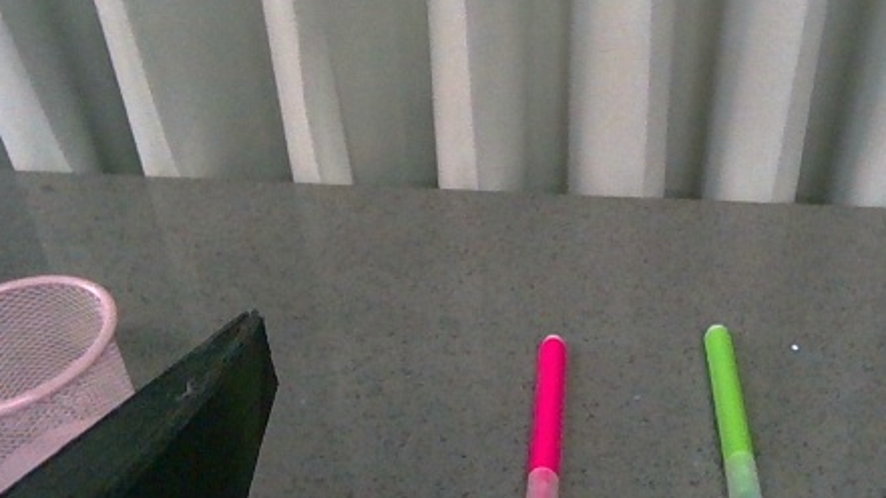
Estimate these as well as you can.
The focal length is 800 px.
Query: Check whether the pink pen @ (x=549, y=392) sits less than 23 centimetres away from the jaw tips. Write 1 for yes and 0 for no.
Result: 0
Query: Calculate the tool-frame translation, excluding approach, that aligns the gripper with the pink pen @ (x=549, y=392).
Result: right: 0.7 centimetres, down: 26.2 centimetres
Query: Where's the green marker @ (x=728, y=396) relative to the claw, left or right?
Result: right
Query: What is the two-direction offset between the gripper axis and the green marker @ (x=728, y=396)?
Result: right: 10.4 centimetres, down: 26.1 centimetres
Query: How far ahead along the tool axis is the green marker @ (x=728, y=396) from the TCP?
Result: 23.7 centimetres
